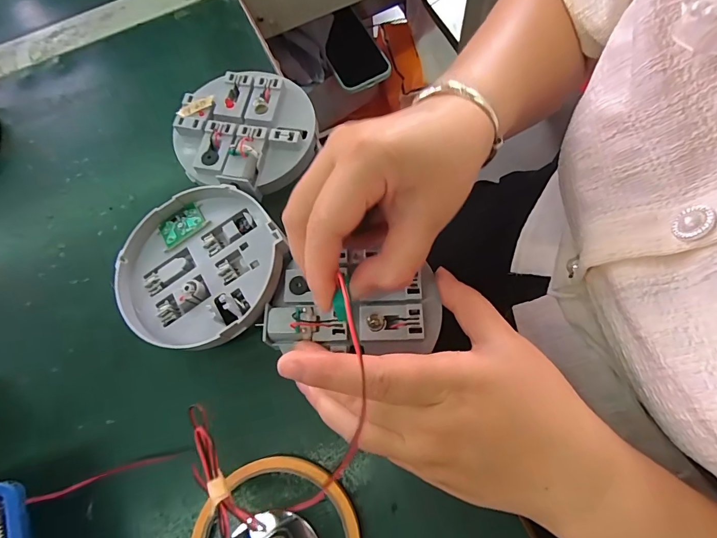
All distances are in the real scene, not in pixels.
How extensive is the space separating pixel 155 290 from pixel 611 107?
0.942ft

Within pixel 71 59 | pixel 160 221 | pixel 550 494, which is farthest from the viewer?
pixel 71 59

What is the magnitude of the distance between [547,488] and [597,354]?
15.6 centimetres

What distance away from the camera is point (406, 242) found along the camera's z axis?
199mm

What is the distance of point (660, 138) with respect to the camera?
0.193m

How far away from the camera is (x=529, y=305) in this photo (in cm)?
34.3

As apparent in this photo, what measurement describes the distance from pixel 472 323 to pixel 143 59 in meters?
0.355

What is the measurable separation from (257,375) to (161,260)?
98mm

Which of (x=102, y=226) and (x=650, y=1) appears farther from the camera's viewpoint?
(x=102, y=226)

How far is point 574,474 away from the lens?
0.180 metres

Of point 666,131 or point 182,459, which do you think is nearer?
point 666,131

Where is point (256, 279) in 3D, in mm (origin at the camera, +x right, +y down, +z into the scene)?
(-63, 6, 249)

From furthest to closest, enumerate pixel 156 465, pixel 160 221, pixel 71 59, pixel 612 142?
pixel 71 59, pixel 160 221, pixel 156 465, pixel 612 142

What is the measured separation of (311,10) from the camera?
418 millimetres

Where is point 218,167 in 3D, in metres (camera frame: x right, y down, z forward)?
(-0.097, -0.071, 0.282)

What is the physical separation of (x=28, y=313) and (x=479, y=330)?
0.299 m

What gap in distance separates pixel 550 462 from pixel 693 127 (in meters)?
0.169

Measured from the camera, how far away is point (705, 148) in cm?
18.4

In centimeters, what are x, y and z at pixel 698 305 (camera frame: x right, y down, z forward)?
(15.9, 1.7, 18.4)

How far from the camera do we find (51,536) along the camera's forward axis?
225 millimetres

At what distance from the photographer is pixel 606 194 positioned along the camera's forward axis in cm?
21.9

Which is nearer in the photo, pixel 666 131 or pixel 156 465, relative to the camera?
pixel 666 131

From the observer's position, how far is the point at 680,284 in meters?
0.193
